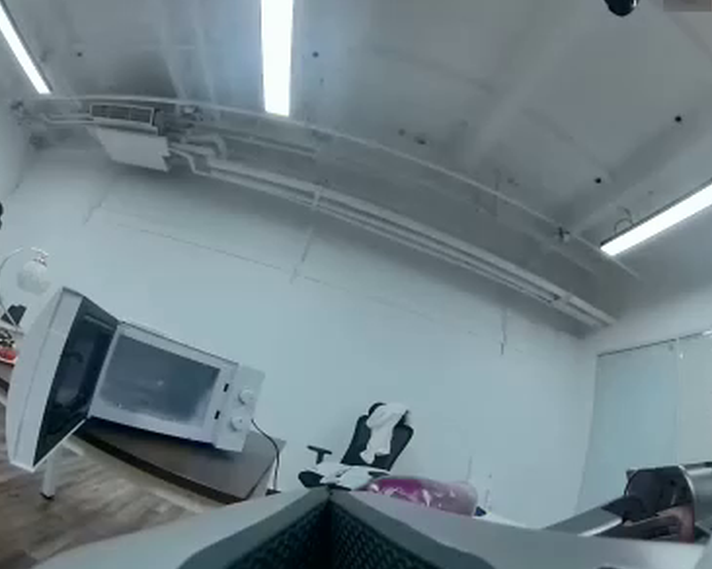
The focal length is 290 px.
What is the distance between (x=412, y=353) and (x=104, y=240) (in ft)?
11.731

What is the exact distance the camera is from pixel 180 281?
2688 millimetres

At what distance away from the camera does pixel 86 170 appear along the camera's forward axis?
9.549 feet

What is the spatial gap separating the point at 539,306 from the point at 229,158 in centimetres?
403.6

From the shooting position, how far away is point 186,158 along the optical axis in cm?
273.5

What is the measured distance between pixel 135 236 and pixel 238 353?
70.26 inches

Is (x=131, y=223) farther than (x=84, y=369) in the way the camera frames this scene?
Yes

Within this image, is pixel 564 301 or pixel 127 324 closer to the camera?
pixel 127 324

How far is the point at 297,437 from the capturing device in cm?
235.6

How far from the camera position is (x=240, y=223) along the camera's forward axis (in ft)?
10.028

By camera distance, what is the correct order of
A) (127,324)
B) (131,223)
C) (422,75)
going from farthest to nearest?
1. (131,223)
2. (422,75)
3. (127,324)

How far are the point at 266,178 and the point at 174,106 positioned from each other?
1256mm

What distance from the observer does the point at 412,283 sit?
3.213m

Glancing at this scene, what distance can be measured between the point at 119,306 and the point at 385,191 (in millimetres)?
2977

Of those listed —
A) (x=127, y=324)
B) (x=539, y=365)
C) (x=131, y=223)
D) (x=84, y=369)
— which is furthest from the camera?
(x=539, y=365)

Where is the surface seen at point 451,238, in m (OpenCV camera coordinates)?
(0.919, -0.456, 2.831)

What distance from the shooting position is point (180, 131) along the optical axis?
2.715 meters

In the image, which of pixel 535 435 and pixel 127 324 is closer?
pixel 127 324

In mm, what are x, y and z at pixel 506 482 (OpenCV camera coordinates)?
(1694, 2083, 2579)

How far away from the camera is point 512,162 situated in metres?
2.938

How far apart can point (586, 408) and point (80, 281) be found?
6.247 meters

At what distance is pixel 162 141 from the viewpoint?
8.399 feet

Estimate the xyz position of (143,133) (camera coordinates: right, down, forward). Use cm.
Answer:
(-211.1, -164.2, 251.6)
